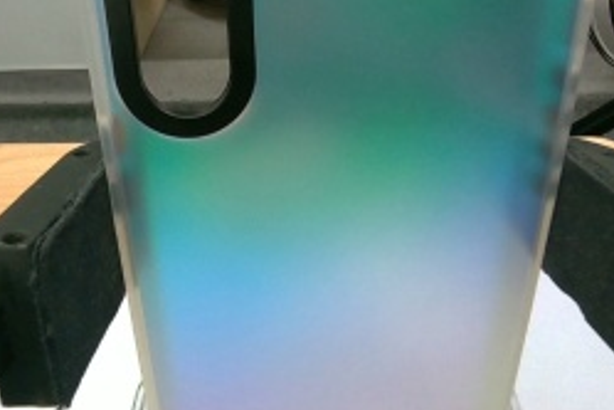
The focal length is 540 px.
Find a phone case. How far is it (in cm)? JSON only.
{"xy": [351, 159], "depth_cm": 7.6}
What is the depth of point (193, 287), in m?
0.084
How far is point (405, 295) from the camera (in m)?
0.085
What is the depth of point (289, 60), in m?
0.069
